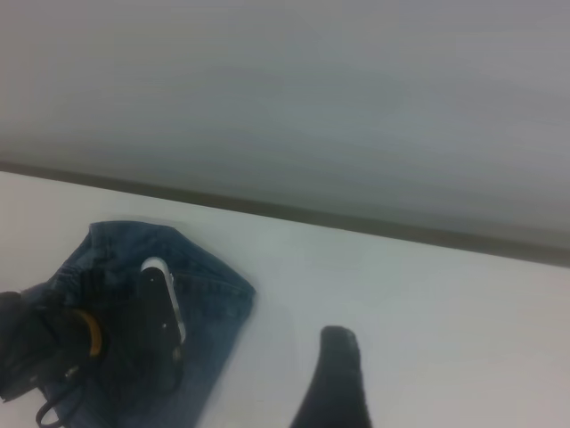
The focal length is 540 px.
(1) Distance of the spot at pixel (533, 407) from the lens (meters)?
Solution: 0.567 meters
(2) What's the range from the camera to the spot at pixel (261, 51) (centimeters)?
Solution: 54.0 centimeters
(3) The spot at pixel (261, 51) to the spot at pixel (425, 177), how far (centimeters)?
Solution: 26.9 centimeters
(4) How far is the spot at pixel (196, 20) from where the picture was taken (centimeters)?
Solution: 52.3 centimeters
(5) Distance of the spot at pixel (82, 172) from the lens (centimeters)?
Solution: 88.6 centimeters
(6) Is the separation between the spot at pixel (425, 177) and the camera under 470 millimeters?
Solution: No
